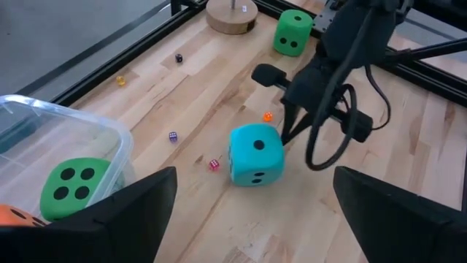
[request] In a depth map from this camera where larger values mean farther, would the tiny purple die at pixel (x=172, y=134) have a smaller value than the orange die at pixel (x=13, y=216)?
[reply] no
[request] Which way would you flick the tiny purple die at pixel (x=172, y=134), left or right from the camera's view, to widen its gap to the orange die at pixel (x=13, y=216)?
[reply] right
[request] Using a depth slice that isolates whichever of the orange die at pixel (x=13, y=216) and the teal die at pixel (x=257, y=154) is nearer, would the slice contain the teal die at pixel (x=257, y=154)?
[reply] no
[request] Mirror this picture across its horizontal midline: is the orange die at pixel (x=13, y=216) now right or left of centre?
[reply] left
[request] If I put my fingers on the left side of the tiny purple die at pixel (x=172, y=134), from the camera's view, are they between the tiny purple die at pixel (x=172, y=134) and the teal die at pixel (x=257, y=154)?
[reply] no
